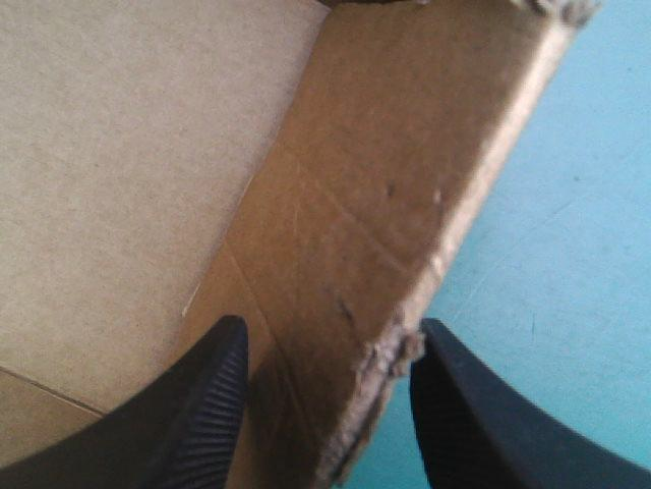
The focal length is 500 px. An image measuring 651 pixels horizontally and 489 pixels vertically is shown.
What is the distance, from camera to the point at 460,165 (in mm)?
85

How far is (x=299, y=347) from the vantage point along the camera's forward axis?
11.0cm

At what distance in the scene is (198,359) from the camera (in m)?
0.095

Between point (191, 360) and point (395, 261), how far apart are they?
0.042 metres

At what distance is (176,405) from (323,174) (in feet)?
0.223

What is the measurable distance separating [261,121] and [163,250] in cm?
5.9

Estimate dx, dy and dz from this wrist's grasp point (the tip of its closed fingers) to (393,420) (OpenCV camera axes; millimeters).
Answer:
(26, 47, 77)

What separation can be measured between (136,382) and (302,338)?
11.3 cm

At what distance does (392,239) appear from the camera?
0.310ft

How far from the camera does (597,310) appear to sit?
0.186 m

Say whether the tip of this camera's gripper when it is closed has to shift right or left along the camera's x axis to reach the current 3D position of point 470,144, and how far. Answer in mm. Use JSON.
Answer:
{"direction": "right", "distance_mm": 23}

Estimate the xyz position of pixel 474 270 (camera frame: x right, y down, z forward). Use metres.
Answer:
(0.056, 0.018, 0.187)

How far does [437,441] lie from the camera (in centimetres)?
9.9

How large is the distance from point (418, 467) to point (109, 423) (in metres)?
0.161

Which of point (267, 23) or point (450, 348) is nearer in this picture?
point (450, 348)

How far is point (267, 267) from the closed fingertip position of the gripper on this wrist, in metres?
0.031

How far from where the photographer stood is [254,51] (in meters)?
0.170

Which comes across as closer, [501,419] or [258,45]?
[501,419]

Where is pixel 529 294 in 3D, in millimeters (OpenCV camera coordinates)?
(76, 27, 187)

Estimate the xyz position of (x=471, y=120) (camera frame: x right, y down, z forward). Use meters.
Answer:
(0.025, -0.017, 0.087)

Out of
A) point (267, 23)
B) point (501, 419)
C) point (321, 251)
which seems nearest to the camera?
point (501, 419)

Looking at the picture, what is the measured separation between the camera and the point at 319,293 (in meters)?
0.110

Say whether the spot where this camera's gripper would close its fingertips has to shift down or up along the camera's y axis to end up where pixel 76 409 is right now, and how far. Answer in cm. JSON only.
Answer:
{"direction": "down", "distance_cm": 4.0}

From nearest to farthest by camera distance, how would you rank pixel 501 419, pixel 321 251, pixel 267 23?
pixel 501 419 < pixel 321 251 < pixel 267 23

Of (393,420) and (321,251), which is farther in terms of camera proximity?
(393,420)

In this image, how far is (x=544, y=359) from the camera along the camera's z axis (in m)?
0.191
